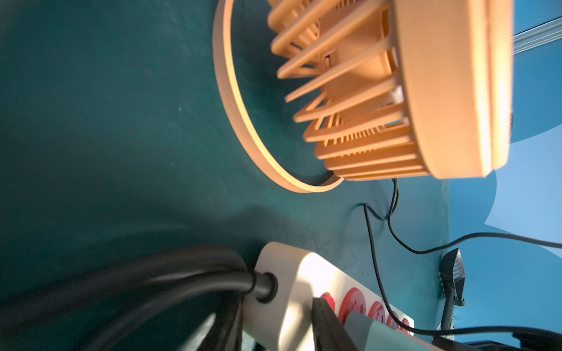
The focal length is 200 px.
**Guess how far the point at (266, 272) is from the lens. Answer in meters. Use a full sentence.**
The distance from the camera to the point at (266, 272) is 0.091 m.

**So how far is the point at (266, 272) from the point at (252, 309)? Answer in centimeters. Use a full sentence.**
The segment joining the point at (266, 272) and the point at (252, 309) has a length of 1.6 cm.

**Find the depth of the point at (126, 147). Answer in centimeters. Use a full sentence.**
The point at (126, 147) appears at a camera distance of 7.5 cm.

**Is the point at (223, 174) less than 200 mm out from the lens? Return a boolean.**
True

